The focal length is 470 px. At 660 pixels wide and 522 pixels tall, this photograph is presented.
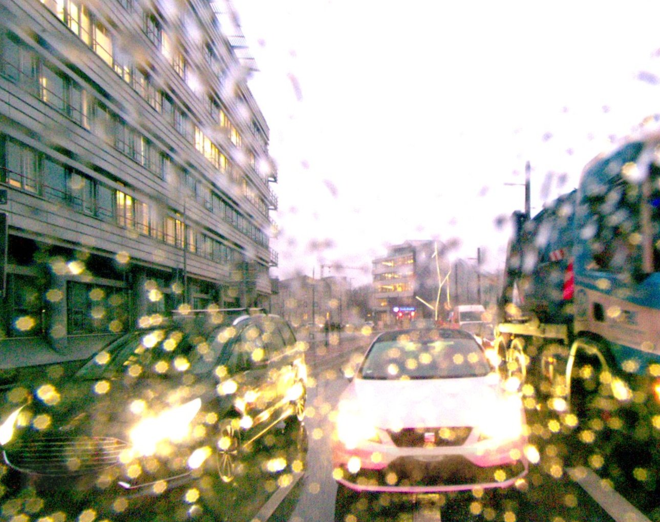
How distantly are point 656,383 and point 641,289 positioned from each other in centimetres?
78

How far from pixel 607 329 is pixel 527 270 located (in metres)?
3.93

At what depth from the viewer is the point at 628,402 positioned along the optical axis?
3.53m

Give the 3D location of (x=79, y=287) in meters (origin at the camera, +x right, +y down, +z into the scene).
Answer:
(-10.22, 1.29, 21.65)

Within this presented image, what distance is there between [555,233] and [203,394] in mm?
5267

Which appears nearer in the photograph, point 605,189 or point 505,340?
point 605,189

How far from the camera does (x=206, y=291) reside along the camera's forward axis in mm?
35322

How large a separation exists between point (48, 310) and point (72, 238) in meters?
2.71

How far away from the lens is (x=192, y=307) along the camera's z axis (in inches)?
1207

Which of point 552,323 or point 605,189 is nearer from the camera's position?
point 605,189

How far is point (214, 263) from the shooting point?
110 ft

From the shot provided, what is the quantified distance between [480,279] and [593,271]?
50427mm

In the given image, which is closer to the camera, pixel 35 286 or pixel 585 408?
pixel 585 408

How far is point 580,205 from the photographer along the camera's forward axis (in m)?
4.76

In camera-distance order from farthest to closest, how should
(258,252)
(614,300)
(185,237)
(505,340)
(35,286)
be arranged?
(258,252)
(185,237)
(35,286)
(505,340)
(614,300)

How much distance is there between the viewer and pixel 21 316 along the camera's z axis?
18.4m

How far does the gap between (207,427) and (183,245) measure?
84.7 ft

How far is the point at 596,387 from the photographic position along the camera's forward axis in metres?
4.24

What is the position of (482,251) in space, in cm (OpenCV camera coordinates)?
(1771, -109, 5194)

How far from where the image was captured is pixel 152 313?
2728 centimetres

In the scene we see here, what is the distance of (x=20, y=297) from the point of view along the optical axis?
61.0 feet

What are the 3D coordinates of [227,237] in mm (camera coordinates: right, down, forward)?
(-7102, -1507, 36493)

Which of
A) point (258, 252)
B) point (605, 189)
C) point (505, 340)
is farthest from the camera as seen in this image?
point (258, 252)
